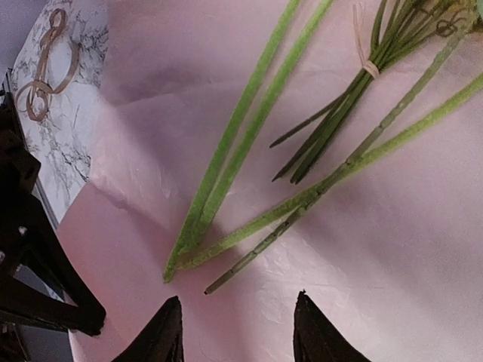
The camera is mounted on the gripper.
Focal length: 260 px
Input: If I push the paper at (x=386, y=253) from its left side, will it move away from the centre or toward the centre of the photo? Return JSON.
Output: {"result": "away from the centre"}
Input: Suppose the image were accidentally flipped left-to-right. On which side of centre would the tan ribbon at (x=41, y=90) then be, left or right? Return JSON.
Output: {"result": "right"}
